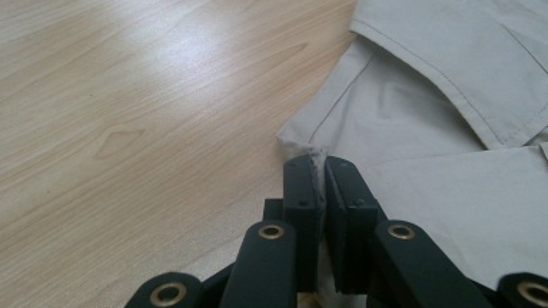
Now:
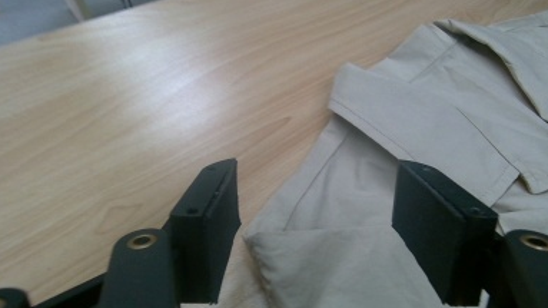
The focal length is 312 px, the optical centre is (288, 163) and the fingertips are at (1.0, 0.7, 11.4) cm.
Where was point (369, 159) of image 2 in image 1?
[395, 84]
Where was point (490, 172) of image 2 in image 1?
[537, 97]
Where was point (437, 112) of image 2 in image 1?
[477, 28]
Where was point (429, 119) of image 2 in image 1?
[469, 36]
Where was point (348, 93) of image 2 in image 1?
[373, 12]
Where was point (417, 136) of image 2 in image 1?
[453, 55]
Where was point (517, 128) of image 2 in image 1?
out of view
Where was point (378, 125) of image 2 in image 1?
[408, 43]
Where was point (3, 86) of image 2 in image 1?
out of view
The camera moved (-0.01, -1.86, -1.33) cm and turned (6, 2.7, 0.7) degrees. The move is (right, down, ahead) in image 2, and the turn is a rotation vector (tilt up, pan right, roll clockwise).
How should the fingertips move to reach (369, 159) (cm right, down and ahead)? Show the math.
Match in image 1: (395, 84)
Lens distortion: small
Without the rotation = (395, 84) rotated by (-6, -2.7, -0.7) degrees = (376, 118)
Disparity in y = 118 - 159 = -41 px
Pixels from centre = 118 - 163 = -45 px
Depth = (focal length * move down - pixels from centre * move ahead) / disparity = (312 * (-1.86) - (-45) * (-1.33)) / (-41) = (-580.32 - 59.85) / (-41) = -640.17 / (-41) = 15.6 cm
Right of the camera = (x - centre x) * depth / focal length = (369 - 288) * 15.6 / 312 = 4.0 cm
Down from the camera = (y - centre y) * depth / focal length = (159 - 163) * 15.6 / 312 = -0.2 cm
From the fingertips = (right, down, depth) - fingertips = (4.0, -0.2, 15.6) - (1.0, 0.7, 11.4) = (3.0, -0.9, 4.2) cm
Between the fingers? no
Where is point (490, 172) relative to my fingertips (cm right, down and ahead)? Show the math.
Match in image 1: (537, 97)
Lens distortion: small
Without the rotation = (537, 97) rotated by (-6, -2.7, -0.7) degrees = (509, 129)
Disparity in y = 129 - 172 = -43 px
Pixels from centre = 129 - 163 = -34 px
Depth = (focal length * move down - pixels from centre * move ahead) / disparity = (312 * (-1.86) - (-34) * (-1.33)) / (-43) = (-580.32 - 45.22) / (-43) = -625.54 / (-43) = 14.5 cm
Right of the camera = (x - centre x) * depth / focal length = (490 - 288) * 14.5 / 312 = 9.4 cm
Down from the camera = (y - centre y) * depth / focal length = (172 - 163) * 14.5 / 312 = 0.4 cm
From the fingertips = (right, down, depth) - fingertips = (9.4, 0.4, 14.5) - (1.0, 0.7, 11.4) = (8.4, -0.3, 3.1) cm
Between the fingers? no
